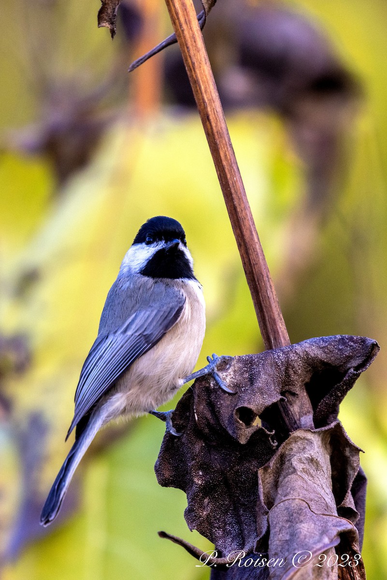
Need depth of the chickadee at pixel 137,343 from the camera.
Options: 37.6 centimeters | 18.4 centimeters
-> 37.6 centimeters
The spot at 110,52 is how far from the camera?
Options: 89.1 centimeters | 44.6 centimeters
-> 44.6 centimeters
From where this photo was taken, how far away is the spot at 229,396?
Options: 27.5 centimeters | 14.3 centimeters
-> 27.5 centimeters
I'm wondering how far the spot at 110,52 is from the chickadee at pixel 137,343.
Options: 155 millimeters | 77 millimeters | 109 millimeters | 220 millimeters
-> 155 millimeters
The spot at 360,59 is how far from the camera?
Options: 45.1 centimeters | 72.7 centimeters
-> 45.1 centimeters
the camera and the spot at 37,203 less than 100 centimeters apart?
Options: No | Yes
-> Yes
